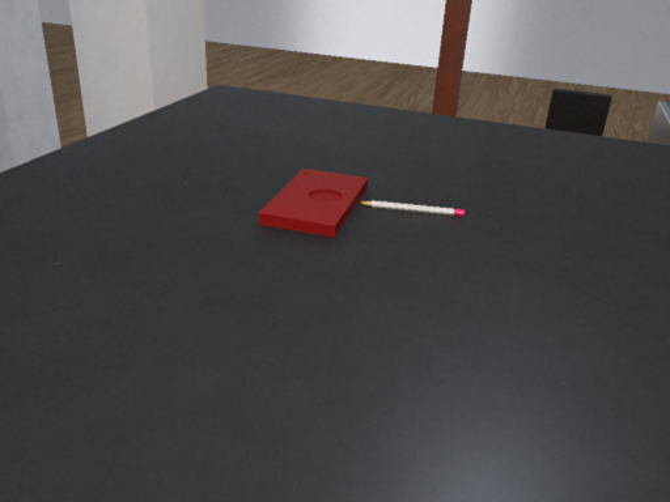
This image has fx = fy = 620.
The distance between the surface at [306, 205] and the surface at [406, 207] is 0.126 metres.
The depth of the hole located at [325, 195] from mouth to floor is 0.003 metres.
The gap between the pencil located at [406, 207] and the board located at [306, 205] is 0.005 metres.
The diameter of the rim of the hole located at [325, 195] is 0.041 metres.
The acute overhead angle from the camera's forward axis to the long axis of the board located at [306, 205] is 15°.
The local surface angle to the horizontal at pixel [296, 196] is 0°.
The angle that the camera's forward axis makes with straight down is 63°.
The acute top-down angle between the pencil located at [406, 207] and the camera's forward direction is 84°.
